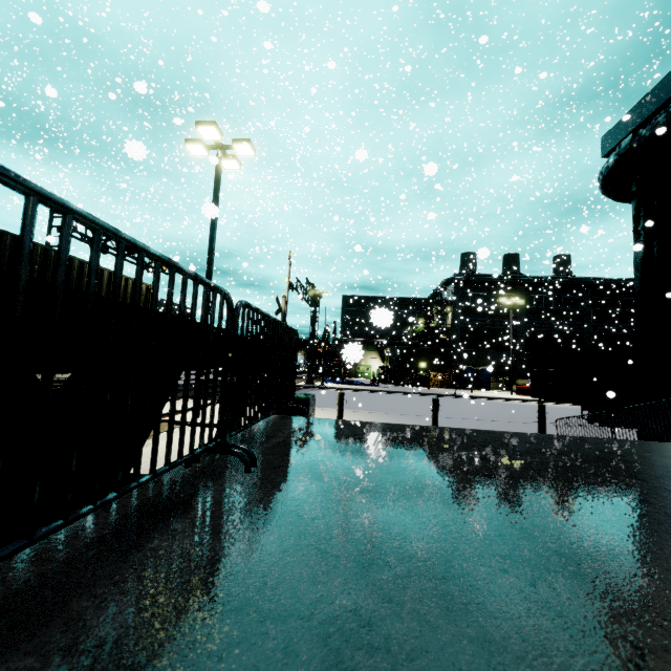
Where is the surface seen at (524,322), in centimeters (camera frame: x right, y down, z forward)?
(2422, -168, 4294)

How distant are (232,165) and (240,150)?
1.14 meters

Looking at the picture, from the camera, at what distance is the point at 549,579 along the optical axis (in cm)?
102

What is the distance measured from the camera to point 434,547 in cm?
116

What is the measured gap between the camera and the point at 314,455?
2.24 metres

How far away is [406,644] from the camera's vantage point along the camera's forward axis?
0.75 m

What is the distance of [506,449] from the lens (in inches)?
108

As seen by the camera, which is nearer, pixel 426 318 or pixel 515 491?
pixel 515 491

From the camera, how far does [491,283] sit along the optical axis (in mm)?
42438

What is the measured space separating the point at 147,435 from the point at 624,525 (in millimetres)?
2449

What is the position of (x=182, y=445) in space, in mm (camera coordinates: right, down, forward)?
(-663, 476, 1458)

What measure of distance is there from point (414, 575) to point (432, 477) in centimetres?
98

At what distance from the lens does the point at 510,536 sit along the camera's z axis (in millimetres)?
1274

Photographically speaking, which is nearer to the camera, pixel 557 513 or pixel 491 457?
pixel 557 513

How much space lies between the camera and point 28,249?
0.75 meters

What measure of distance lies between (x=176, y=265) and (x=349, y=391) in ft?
96.9

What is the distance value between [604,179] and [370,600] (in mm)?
14543

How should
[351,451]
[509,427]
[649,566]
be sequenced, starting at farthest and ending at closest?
[509,427] → [351,451] → [649,566]

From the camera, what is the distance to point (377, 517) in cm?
137

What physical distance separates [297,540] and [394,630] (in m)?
0.46

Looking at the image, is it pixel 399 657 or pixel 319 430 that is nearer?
pixel 399 657

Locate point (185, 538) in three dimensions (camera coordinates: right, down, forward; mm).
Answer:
(-508, 686, 1134)

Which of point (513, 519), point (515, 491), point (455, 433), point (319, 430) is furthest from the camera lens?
point (455, 433)
